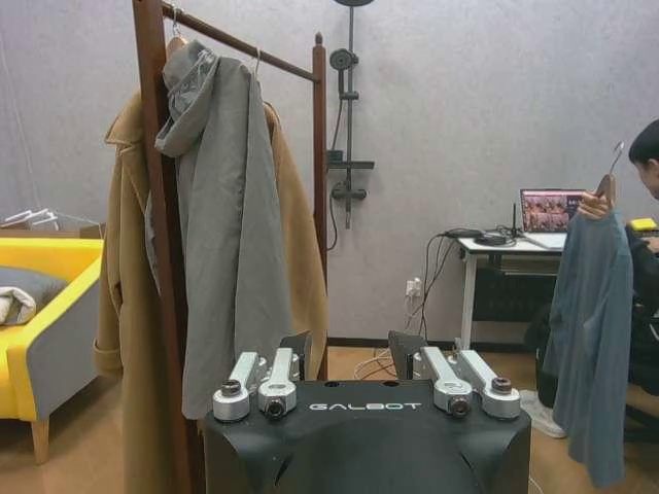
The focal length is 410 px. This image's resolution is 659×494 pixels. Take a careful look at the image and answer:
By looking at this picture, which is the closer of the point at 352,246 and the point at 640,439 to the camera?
the point at 640,439

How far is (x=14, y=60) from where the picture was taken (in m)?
2.366

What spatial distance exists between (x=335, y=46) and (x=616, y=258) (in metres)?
1.771

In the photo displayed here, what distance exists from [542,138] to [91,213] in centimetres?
269.7

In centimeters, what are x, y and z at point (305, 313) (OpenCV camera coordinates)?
(-5.6, 12.8, 85.1)

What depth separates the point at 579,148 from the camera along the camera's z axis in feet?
7.203

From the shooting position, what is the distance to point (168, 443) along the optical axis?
101.9 centimetres

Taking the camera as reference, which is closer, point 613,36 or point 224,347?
point 224,347

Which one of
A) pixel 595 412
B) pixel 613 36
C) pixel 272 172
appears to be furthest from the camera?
pixel 613 36

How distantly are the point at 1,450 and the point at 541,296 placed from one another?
256.2 centimetres

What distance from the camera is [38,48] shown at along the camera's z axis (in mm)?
2340

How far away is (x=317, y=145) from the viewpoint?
1.472 metres

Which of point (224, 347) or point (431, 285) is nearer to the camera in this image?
point (224, 347)

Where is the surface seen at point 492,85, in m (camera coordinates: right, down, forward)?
(0.864, -0.897, 2.168)

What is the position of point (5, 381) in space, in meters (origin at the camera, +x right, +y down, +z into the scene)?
(-1.146, 0.453, 1.410)

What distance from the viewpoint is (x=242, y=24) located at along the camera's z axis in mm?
2215

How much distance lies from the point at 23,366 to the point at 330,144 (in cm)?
171.8

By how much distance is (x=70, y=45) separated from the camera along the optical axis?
2320mm

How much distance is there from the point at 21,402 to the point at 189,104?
135.9 cm

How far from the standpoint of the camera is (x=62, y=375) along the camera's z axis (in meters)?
1.549

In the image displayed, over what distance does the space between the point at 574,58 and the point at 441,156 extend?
83.1cm

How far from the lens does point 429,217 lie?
92.08 inches

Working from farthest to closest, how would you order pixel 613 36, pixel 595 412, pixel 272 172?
1. pixel 613 36
2. pixel 595 412
3. pixel 272 172
